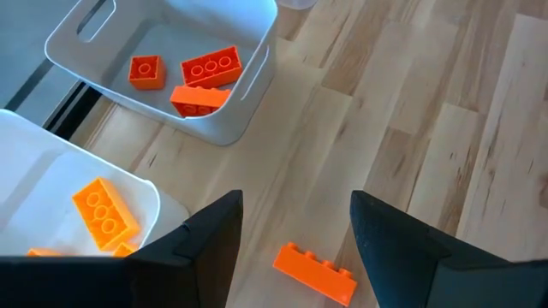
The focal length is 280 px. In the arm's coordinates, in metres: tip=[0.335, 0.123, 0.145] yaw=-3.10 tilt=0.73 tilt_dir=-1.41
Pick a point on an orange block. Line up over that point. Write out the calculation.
Orange block: at (314, 273)
Where the gripper would land: (306, 240)
Offset right in the image ≈ 0.006 m
Offset up in the image ≈ -0.027 m
Image right, in the arm's axes = (cos(yaw), sin(yaw)) = (cos(-3.10), sin(-3.10)) = (-0.999, -0.042)
Image up, in the arm's axes = (-sin(yaw), cos(yaw)) = (0.042, -0.999)
Move = offset right × image right + offset up × image up = 0.006 × (-0.999, -0.042) + (-0.027) × (0.042, -0.999) = (-0.007, 0.027) m
New position = tip + move = (0.335, 0.123) + (-0.007, 0.027) = (0.328, 0.150) m
Distance to move = √((-0.007)² + 0.027²) = 0.028 m
Lined up before the move (within 0.02 m)? 0.028 ≥ 0.02, so no
